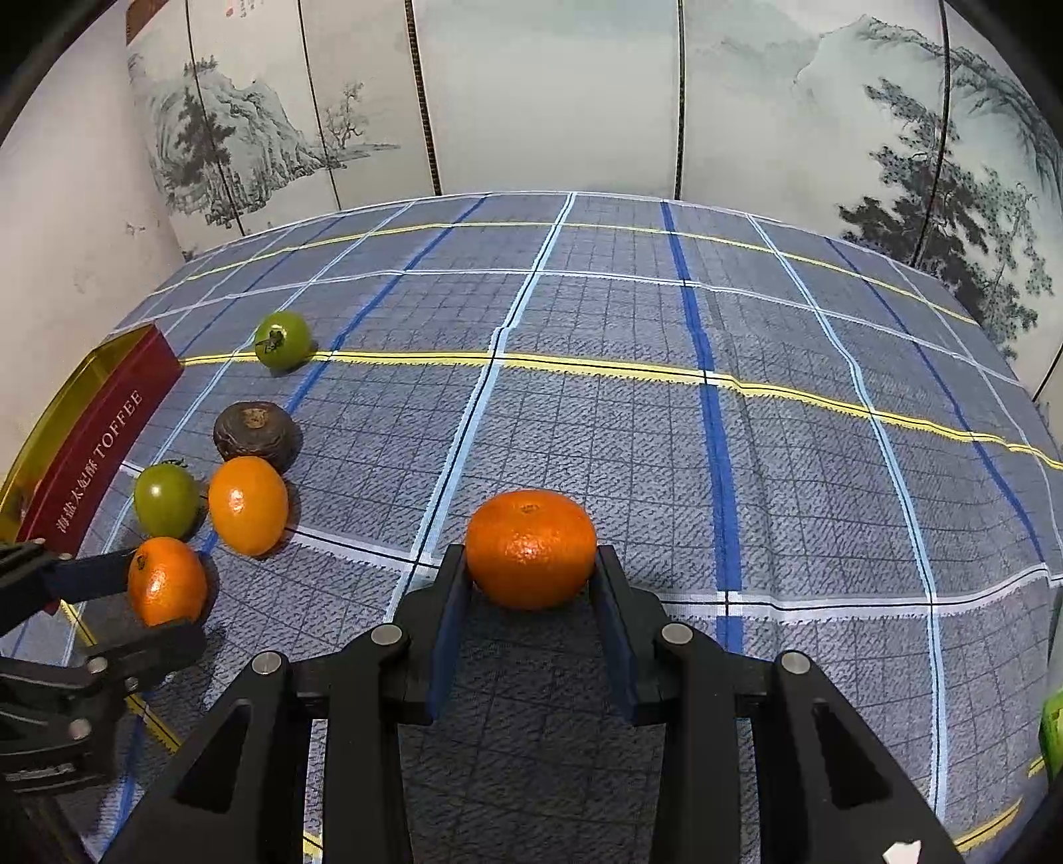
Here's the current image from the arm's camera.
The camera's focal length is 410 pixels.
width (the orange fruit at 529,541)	4cm
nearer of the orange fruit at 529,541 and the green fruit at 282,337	the orange fruit
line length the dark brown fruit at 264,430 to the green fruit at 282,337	8cm
